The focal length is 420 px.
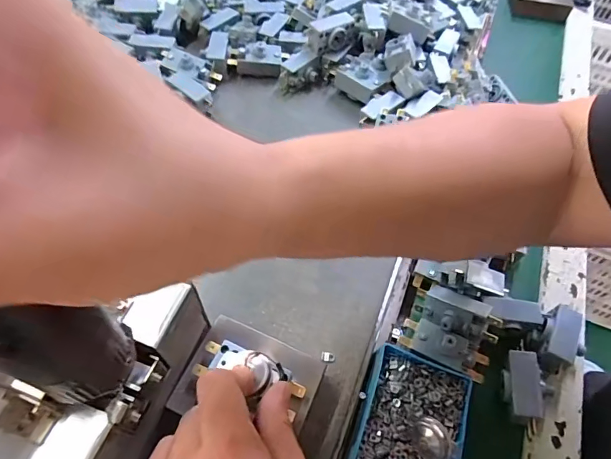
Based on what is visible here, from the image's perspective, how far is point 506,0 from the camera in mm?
650

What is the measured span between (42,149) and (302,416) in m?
0.227

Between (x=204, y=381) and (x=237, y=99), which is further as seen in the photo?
(x=237, y=99)

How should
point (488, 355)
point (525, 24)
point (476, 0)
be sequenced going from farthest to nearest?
1. point (525, 24)
2. point (476, 0)
3. point (488, 355)

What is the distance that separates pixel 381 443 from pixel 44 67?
29.7cm

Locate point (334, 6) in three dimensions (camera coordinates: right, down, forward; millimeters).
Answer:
(31, -238, 447)

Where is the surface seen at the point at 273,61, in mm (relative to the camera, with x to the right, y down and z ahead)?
(-34, -179, 446)

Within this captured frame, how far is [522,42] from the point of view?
0.637m

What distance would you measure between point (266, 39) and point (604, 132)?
14.00 inches

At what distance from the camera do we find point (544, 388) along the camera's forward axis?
30.4cm

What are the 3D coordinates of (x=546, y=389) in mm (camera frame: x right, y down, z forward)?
(177, 117, 306)

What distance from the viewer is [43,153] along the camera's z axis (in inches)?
2.89

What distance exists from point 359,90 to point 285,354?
27.9cm

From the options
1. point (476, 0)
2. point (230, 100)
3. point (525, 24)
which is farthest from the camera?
point (525, 24)

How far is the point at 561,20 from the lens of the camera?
0.616 meters

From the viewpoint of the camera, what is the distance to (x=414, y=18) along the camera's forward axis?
17.39 inches

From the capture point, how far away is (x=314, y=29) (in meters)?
0.431

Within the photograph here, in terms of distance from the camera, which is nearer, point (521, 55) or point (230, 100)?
point (230, 100)

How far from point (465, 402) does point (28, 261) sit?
30.1 cm

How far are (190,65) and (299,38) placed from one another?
123mm

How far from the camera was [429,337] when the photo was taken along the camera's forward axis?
1.044 feet

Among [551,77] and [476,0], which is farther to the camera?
[551,77]

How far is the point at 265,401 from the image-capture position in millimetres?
220
